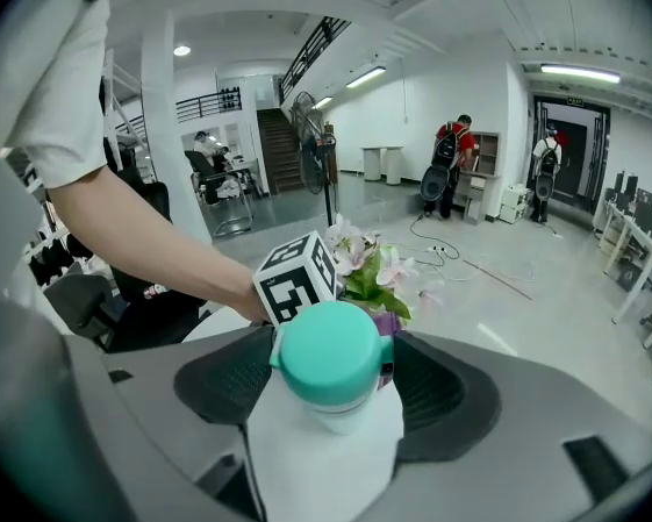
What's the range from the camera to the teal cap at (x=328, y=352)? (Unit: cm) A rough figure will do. about 8 cm
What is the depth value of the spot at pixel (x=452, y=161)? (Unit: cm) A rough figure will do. about 185 cm
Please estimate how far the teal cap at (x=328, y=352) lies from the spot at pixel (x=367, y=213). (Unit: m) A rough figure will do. about 2.35 m
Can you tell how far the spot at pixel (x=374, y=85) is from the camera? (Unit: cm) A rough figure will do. about 285 cm
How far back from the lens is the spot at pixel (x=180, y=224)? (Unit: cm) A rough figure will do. about 141 cm
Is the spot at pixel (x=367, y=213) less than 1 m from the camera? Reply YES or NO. NO
